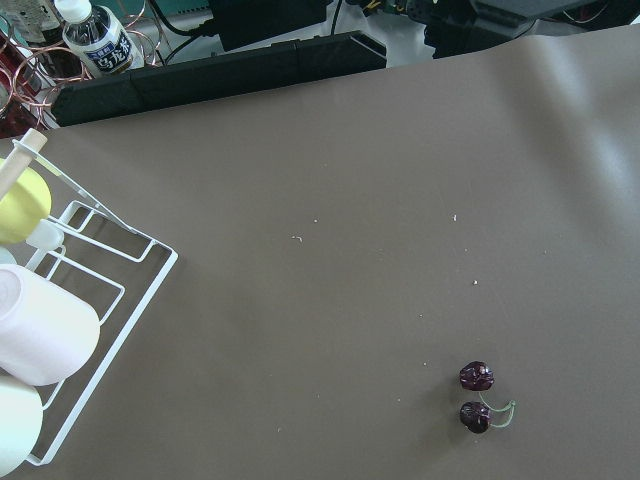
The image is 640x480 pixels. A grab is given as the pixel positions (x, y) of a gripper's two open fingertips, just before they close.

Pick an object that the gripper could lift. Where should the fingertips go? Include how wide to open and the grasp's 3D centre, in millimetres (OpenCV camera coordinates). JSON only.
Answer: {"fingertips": [[451, 414], [491, 420]], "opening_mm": 36, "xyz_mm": [135, 157, 417]}

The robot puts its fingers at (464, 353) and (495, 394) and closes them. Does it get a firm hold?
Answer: Yes

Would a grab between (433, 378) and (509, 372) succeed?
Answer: Yes

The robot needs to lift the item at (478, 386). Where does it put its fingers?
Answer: [[448, 386], [495, 370]]

